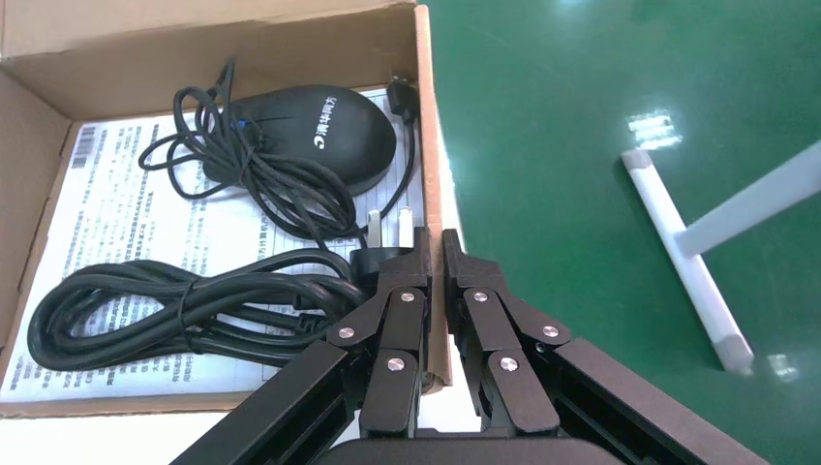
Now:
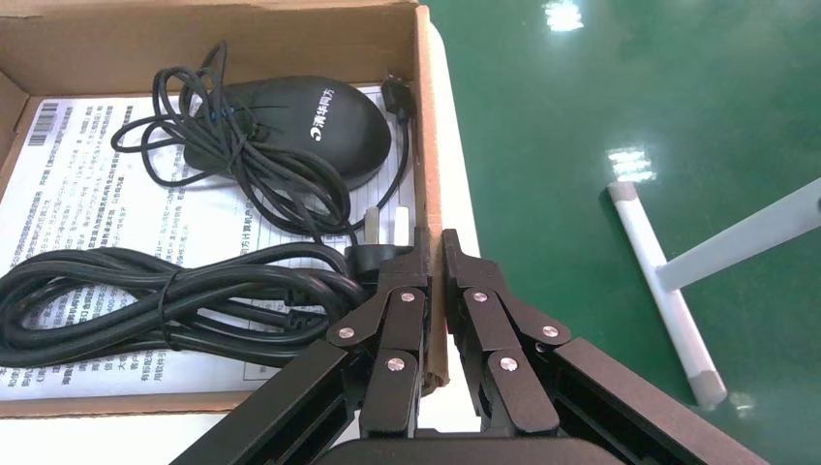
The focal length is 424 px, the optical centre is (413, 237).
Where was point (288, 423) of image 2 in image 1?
on the gripper
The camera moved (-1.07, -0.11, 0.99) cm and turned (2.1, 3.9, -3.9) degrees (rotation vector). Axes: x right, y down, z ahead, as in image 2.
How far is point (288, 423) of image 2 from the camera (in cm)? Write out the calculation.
Match in image 1: it moves with the camera, so can't triangulate
Estimated depth ~ 7.9 cm
